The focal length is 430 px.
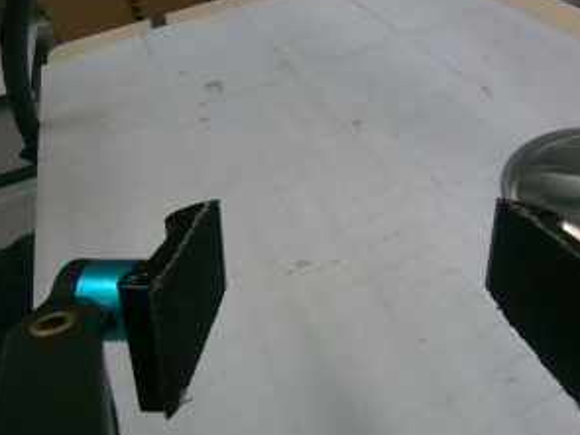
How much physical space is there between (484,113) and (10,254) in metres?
0.451

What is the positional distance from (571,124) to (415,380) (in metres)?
0.237

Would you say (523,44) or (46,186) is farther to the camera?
(523,44)

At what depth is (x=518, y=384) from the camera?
0.195m

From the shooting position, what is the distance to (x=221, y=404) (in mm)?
213

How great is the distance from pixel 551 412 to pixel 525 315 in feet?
0.448

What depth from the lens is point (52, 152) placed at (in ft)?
1.269

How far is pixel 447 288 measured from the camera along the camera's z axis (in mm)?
236

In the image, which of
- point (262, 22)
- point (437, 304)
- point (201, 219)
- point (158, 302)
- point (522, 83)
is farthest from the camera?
point (262, 22)

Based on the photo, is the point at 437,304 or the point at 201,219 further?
the point at 437,304

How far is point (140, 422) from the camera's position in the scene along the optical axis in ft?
0.702

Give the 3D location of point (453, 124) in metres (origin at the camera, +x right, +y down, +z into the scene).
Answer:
(0.130, -0.073, 0.331)

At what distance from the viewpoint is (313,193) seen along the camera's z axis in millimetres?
303

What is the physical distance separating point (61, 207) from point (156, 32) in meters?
0.298

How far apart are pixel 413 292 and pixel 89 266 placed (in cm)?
19.2

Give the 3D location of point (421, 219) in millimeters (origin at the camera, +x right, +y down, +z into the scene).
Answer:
(85, 1, 272)

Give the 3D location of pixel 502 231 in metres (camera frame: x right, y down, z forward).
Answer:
(0.050, 0.003, 0.097)

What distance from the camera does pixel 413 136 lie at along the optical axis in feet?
1.078

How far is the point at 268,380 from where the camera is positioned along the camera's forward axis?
0.713ft

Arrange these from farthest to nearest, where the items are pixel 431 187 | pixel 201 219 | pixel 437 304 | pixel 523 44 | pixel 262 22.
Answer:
pixel 262 22
pixel 523 44
pixel 431 187
pixel 437 304
pixel 201 219

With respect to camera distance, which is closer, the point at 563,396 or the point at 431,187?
the point at 563,396

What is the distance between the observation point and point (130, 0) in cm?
127.6

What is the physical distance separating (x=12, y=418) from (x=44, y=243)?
11.78 inches
